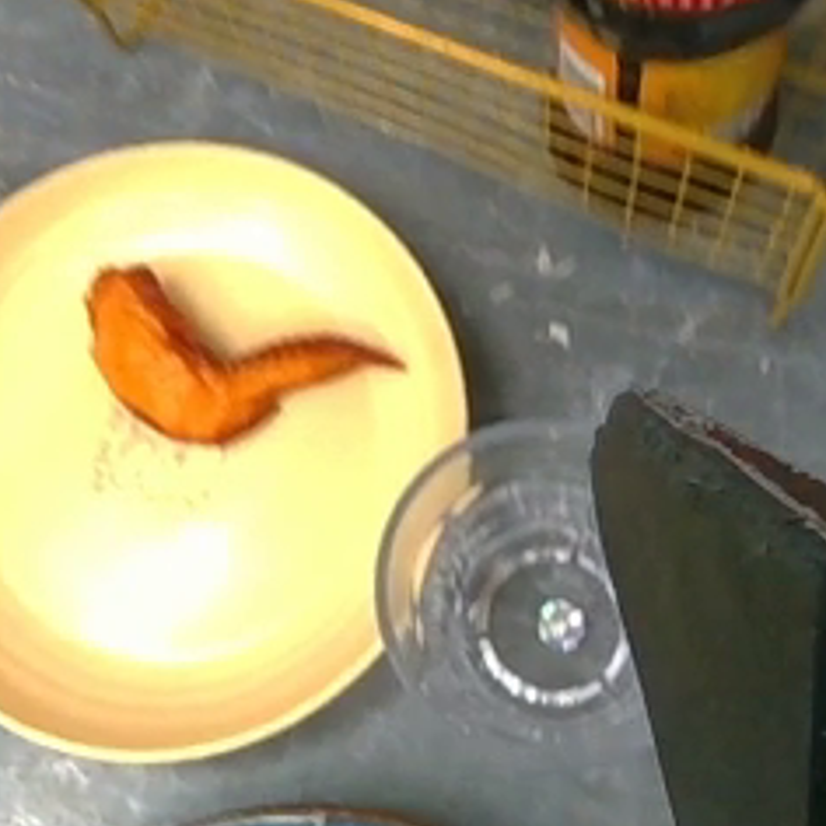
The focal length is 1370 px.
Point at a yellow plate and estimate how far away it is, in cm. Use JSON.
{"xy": [54, 582], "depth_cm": 45.0}
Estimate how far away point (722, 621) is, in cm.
11.3
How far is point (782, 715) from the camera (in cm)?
10.2
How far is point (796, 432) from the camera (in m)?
0.41
